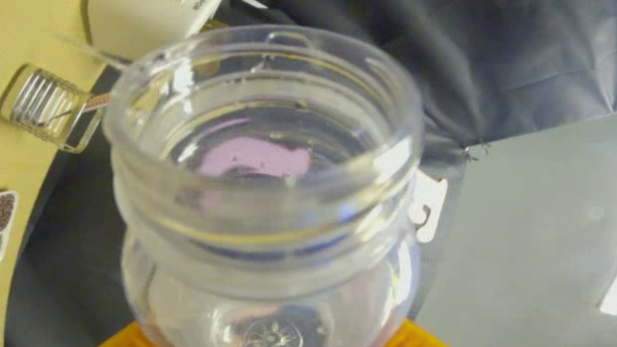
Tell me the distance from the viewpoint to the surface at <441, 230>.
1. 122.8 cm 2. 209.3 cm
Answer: 1
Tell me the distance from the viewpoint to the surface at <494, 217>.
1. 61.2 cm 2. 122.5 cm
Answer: 2
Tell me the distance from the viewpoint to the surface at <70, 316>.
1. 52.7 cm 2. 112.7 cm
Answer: 1
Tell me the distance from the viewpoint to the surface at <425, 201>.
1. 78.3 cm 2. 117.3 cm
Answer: 2
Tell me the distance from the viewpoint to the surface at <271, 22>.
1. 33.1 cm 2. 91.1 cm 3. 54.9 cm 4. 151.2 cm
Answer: 2
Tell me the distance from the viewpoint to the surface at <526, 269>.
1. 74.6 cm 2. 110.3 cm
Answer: 2
